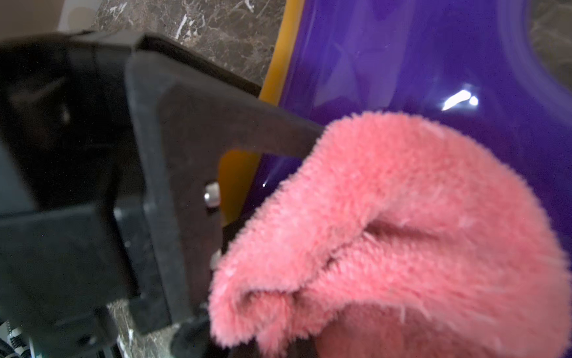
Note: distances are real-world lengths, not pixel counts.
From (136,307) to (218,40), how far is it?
206 mm

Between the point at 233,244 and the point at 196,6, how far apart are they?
25.0 centimetres

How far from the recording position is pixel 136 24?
10.40 inches

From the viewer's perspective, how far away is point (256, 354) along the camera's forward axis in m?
0.063

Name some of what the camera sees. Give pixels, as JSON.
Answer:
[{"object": "pink cloth", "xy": [403, 235]}]

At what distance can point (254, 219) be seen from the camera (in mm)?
72

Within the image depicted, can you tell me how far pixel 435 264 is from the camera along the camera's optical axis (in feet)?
0.220

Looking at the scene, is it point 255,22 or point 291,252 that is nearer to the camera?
point 291,252

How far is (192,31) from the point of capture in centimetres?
21.6

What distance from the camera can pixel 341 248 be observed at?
70 mm

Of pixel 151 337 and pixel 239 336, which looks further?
pixel 151 337

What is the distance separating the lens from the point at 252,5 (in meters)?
0.187

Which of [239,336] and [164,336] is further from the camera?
[164,336]

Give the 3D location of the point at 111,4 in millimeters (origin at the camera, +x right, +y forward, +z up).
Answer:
(-260, 307, 241)

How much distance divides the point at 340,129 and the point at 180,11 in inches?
10.21

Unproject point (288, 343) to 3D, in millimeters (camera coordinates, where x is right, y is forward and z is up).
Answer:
(1, 67, -46)

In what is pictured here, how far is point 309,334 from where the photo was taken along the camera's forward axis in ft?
0.231

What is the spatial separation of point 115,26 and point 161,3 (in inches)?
3.89
